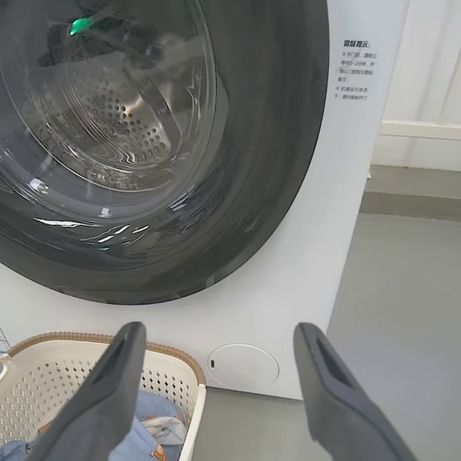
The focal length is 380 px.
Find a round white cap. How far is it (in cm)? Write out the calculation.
Pixel: (243, 368)
Edges: (206, 362), (279, 372)
Span in the image = √((279 − 206)² + (372 − 362)²) = 74 px
Physical span ≈ 10.5 cm
Depth = focal length × physical span / span in the image = 380 × 10.5 / 74 = 53.9 cm
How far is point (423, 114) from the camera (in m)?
1.062
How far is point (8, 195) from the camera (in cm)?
42.9
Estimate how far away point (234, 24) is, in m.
0.282
